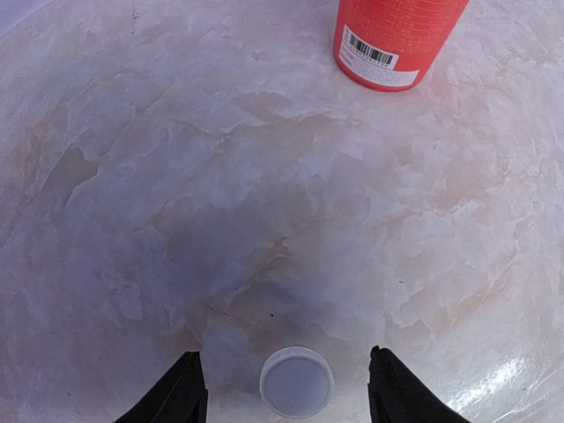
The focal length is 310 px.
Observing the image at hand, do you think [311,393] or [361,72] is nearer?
[311,393]

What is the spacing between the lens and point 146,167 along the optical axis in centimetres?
14.2

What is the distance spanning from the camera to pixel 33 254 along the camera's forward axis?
13.5 cm

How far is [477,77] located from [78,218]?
0.773 feet

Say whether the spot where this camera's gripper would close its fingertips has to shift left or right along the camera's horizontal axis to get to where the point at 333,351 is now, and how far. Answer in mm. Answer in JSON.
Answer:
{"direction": "right", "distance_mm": 20}

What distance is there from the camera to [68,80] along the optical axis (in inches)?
6.17

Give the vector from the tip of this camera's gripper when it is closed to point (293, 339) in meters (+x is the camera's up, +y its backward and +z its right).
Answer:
(-0.003, -0.030, 0.003)

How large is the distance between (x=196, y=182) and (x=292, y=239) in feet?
0.166

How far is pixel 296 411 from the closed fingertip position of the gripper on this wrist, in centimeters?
3.1

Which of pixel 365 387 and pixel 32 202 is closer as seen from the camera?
pixel 365 387

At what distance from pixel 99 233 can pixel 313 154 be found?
11.1 centimetres

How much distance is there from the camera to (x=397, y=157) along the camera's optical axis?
13.8 cm

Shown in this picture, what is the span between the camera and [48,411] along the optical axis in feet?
0.384

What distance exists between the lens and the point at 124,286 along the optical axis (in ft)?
0.429

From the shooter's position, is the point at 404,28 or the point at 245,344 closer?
the point at 404,28

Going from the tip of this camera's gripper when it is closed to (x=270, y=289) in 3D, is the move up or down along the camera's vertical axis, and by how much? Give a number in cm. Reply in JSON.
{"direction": "up", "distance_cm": 1.8}

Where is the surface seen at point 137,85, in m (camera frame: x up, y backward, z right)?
(0.071, -0.152, -0.082)

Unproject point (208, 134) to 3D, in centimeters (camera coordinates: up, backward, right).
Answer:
(3.7, -14.4, -3.6)

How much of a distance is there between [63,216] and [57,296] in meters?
0.043

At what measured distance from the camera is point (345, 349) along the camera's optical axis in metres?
0.123

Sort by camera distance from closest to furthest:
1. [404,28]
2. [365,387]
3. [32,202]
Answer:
[404,28], [365,387], [32,202]

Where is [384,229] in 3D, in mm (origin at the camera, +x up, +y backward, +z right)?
(-8, -132, 45)

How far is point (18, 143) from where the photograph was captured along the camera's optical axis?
0.492 feet

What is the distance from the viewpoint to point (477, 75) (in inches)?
5.79

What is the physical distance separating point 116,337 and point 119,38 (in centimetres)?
17.8

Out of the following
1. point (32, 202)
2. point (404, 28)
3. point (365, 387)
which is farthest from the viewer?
point (32, 202)

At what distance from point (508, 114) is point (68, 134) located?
257mm
